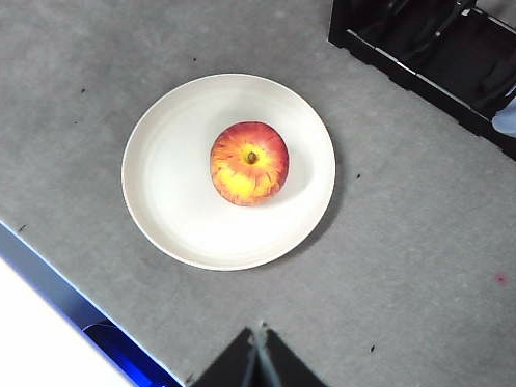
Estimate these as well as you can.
- Left or right: which way does the cream yellow plate at (170,206) travel to reach the black plate rack at (441,53) in this shot?
A) left B) right
- B) right
- To land on the black plate rack at (441,53), should the cream yellow plate at (170,206) move up or down on screen?
A) up B) down
- A) up
- Which way, left or right, should the black plate rack at (441,53) be dragged across the image to reach the apple?
A) left B) right
- A) left
- With the black plate rack at (441,53) as the fixed target, is the apple moved down or up in the image?
A) down B) up
- B) up
- From this view, does the cream yellow plate at (170,206) appear wider than 30 centimetres?
A) Yes B) No
- B) No
